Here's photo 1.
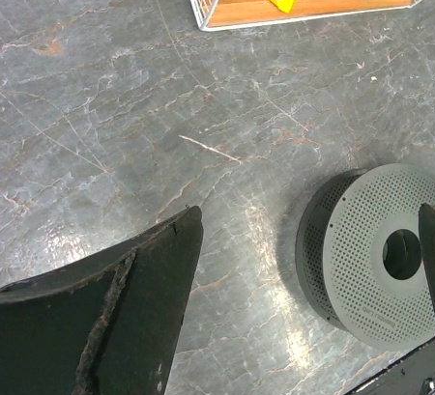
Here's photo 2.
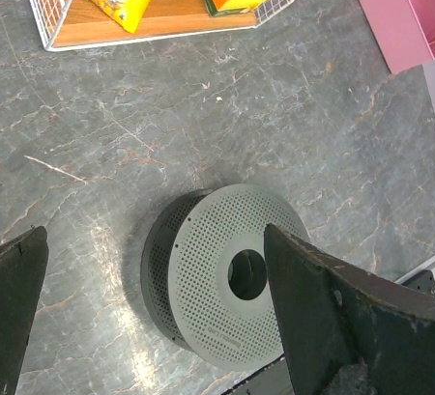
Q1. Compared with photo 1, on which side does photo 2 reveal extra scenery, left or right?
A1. right

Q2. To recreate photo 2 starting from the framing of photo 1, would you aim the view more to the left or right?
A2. right

